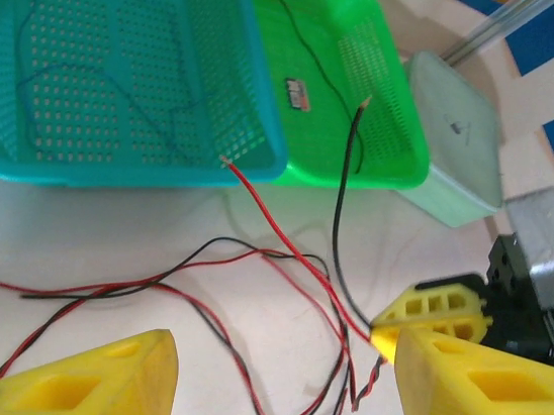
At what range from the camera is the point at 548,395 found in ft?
0.21

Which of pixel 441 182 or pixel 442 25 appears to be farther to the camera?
pixel 442 25

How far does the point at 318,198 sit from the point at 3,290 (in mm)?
370

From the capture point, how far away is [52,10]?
432 mm

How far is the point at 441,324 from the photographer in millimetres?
218

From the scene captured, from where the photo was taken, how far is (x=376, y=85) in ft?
2.00

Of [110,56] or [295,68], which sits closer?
[110,56]

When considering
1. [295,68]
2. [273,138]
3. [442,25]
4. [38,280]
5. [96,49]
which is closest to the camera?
[38,280]

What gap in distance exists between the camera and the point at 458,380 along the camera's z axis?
0.219 ft

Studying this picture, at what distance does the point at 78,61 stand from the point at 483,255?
0.70 m

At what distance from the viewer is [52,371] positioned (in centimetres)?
7.3

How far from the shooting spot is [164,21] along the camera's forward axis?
506 millimetres

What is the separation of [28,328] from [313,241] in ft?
1.06

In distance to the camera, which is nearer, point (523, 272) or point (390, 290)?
point (523, 272)

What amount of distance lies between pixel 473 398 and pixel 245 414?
384mm

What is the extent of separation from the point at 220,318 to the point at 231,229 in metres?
0.10

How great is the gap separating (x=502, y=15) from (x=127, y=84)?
75.5 centimetres

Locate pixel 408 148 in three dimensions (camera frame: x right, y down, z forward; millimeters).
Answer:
(187, -83, 560)

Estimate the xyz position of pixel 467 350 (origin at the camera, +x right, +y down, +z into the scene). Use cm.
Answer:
(3.7, 2.8, 7.7)

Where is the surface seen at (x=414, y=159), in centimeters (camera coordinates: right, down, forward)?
(19.2, -6.8, 54.9)

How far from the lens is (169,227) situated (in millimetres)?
422

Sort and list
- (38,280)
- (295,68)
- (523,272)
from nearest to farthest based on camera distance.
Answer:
(523,272), (38,280), (295,68)

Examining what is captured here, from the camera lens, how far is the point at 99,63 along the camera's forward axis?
0.44m
